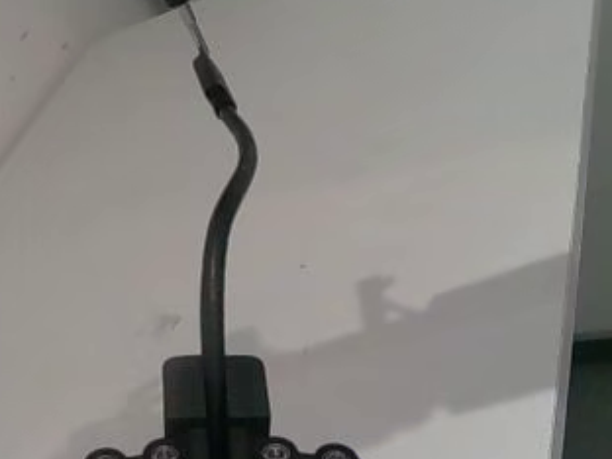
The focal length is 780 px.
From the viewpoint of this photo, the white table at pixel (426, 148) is 18.1 inches away.
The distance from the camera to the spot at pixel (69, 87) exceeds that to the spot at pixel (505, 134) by 15.1 inches.
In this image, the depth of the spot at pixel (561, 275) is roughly 13.6 inches.
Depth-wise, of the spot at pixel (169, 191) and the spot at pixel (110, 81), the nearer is the spot at pixel (169, 191).
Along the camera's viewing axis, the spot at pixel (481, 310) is 13.6 inches out.
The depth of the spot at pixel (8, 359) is 18.2 inches.
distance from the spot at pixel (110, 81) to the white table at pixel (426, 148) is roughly 16.7 inches
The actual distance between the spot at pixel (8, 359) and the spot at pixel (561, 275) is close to 12.6 inches.
